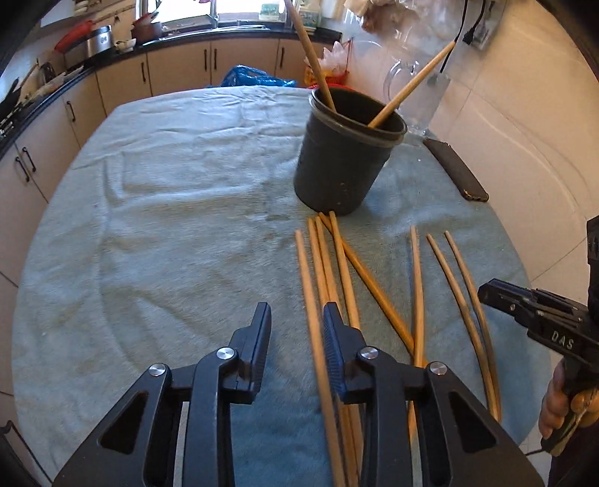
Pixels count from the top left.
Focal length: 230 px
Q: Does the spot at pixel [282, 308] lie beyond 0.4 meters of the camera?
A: no
